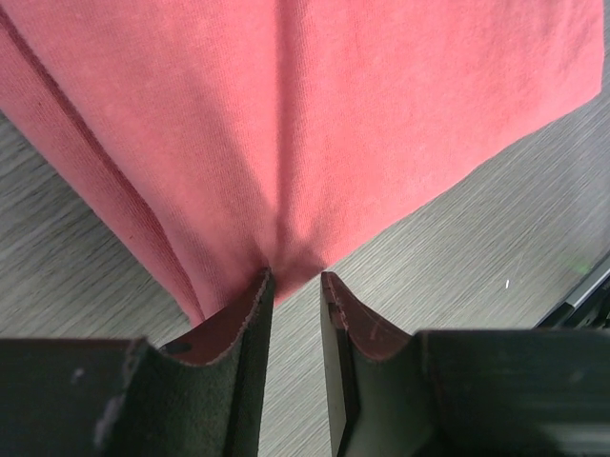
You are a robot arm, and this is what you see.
Input: From the point at (437, 31), how far is the point at (494, 116)?
A: 5.5 centimetres
B: 11.6 centimetres
C: 8.0 centimetres
Output: A
Input: i need the depth for the point at (437, 31)
A: 14.2 centimetres
B: 1.9 centimetres
C: 3.8 centimetres
D: 7.3 centimetres
Output: A
Input: Looking at this photo, what's the depth of the point at (422, 159)?
A: 8.7 centimetres
B: 2.5 centimetres
C: 4.6 centimetres
D: 16.2 centimetres
Output: D
Input: Give the depth of the point at (438, 326) relative to the camera.
A: 24.4 centimetres
B: 11.7 centimetres
Output: A
